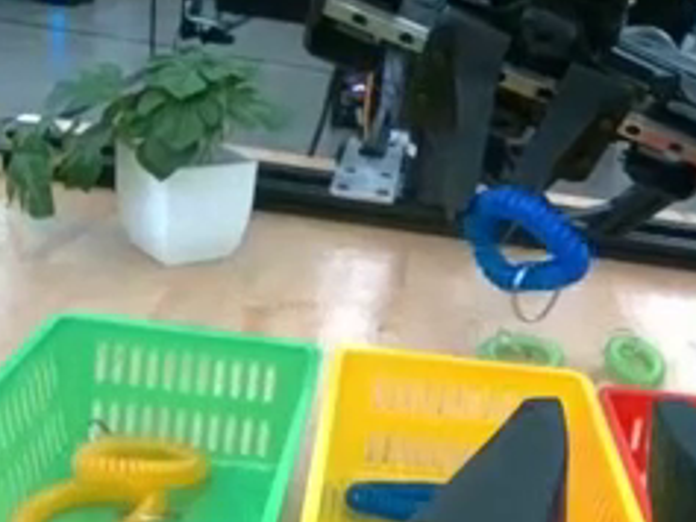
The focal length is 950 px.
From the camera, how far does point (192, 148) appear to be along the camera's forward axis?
0.576 metres

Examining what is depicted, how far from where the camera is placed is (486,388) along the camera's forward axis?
0.416 m

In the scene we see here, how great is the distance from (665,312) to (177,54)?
14.46 inches

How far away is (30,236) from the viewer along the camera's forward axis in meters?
0.654

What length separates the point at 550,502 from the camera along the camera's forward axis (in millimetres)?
77

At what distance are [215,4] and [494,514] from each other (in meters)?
1.186

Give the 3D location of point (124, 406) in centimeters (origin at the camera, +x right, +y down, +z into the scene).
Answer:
(-9.2, 6.2, 42.4)

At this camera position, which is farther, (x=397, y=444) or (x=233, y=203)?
(x=233, y=203)

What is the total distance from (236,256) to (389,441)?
269 millimetres

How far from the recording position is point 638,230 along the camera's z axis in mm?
769

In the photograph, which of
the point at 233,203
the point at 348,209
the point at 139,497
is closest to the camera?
the point at 139,497

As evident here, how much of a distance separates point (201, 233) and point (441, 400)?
26.1 centimetres

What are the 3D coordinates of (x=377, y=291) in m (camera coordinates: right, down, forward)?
(0.022, 0.020, 0.632)

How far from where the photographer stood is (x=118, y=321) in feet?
1.378

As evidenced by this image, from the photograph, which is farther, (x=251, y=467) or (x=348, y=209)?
(x=348, y=209)

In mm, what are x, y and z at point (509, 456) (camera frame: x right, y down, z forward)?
(15, 18, 86)

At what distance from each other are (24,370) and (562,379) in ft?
0.714

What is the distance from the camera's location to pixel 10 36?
4.192 meters

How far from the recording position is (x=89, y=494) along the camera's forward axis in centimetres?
38.2

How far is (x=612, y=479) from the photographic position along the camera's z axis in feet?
1.091

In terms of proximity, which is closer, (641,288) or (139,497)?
(139,497)

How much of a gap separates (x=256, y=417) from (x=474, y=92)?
0.170 metres

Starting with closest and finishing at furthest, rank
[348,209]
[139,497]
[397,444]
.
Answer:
[139,497] < [397,444] < [348,209]
